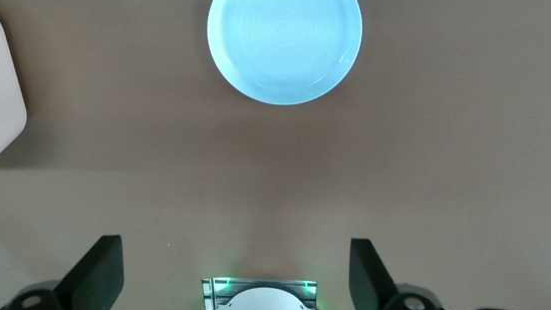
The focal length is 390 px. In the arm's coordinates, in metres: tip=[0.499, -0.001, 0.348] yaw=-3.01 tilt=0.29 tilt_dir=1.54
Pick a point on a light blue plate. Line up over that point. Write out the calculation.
Light blue plate: pixel (284, 29)
Going straight down, the gripper lands at: (266, 44)
Error right in the picture ≈ 0.023 m
Error up in the picture ≈ 0.018 m
Picture right, in the arm's axes = (cos(yaw), sin(yaw)) = (cos(-3.01), sin(-3.01)) = (-0.991, -0.131)
Picture up, in the arm's axes = (-sin(yaw), cos(yaw)) = (0.131, -0.991)
Move = error right × picture right + error up × picture up = 0.023 × (-0.991, -0.131) + 0.018 × (0.131, -0.991) = (-0.020, -0.021) m
Goal = tip + move = (0.499, -0.001) + (-0.020, -0.021) = (0.479, -0.022) m
Distance to move = √((-0.020)² + (-0.021)²) = 0.029 m
Lined up before the move (within 0.02 m)? 0.029 ≥ 0.02, so no
